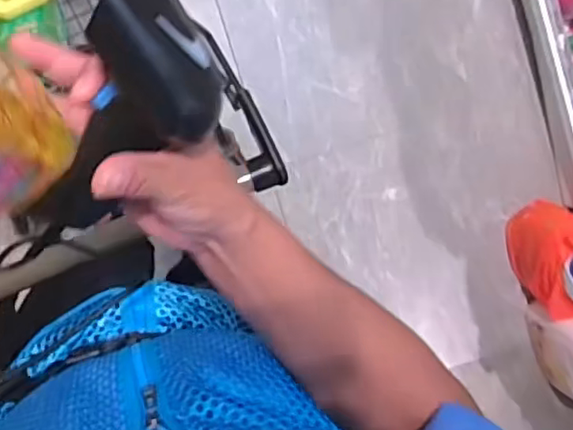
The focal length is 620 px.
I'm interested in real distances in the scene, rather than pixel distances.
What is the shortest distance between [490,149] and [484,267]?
0.886ft

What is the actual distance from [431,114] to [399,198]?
201 millimetres

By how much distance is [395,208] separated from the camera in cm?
143.9

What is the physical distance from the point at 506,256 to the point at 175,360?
1.203 m

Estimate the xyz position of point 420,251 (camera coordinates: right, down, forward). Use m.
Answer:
(0.301, 0.082, 1.453)

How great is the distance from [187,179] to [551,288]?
116.1 centimetres

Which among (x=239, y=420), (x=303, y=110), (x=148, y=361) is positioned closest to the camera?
(x=239, y=420)

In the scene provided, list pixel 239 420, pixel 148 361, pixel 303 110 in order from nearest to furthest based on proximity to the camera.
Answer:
1. pixel 239 420
2. pixel 148 361
3. pixel 303 110

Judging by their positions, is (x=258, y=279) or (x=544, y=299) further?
(x=544, y=299)

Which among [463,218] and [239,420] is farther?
[463,218]

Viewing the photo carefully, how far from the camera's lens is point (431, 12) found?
4.557ft

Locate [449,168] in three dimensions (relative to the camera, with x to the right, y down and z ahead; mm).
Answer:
(367, -107, 1448)

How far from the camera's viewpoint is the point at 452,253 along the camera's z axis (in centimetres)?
146.3

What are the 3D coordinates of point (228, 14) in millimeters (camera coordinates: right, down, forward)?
(-127, -432, 1322)

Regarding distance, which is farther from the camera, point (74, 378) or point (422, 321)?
point (422, 321)

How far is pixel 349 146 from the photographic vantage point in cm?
141.3

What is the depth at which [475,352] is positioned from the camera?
1476 mm

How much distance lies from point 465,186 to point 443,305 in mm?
276

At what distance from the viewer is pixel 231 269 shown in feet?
1.344

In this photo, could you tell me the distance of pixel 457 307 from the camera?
1.464 m

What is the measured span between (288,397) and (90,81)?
9.64 inches

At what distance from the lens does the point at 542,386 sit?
149.7cm

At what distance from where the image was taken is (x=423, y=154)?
56.53 inches
